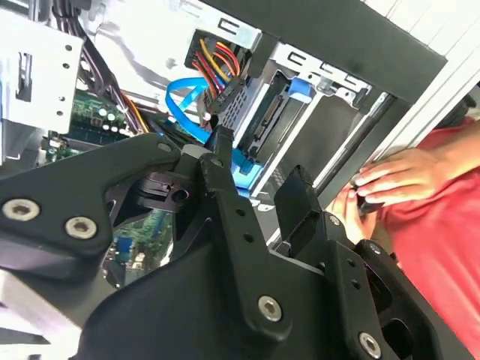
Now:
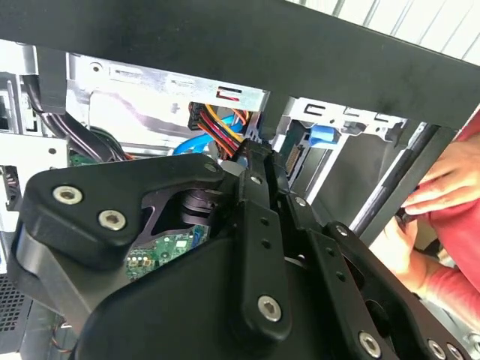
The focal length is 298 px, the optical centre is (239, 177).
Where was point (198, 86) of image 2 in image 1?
[205, 13]
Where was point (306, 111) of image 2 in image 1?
[289, 58]
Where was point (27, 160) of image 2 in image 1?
[43, 53]
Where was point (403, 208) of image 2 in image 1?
[364, 197]
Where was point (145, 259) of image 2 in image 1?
hidden
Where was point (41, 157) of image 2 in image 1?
[57, 52]
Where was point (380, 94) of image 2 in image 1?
[352, 55]
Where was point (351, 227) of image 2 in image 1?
[314, 184]
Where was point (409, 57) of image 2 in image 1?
[378, 26]
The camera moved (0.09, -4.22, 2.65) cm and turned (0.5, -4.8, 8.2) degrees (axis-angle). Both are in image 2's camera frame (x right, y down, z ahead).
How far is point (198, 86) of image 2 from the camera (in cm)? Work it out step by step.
Match in image 1: (205, 13)
Lens distortion: small
Without the rotation = (205, 13) rotated by (-0.5, 4.8, -8.2) degrees = (208, 23)
Shift in y = 23 − 86 = -63 px
Pixels from centre = 23 − 177 = -154 px
Depth = (focal length × move down − pixels from centre × move ahead) ÷ shift = (298 × (-4.22) − (-154) × 2.65) ÷ (-63) = (-1257.56 − (-408.1)) ÷ (-63) = -849.46 ÷ (-63) = 13.5 cm
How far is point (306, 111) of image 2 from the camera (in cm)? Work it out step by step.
Match in image 1: (289, 58)
Lens distortion: small
Without the rotation = (289, 58) rotated by (-0.5, 4.8, -8.2) degrees = (297, 51)
Shift in y = 51 − 111 = -60 px
Pixels from centre = 51 − 177 = -126 px
Depth = (focal length × move down − pixels from centre × move ahead) ÷ shift = (298 × (-4.22) − (-126) × 2.65) ÷ (-60) = (-1257.56 − (-333.9)) ÷ (-60) = -923.66 ÷ (-60) = 15.4 cm
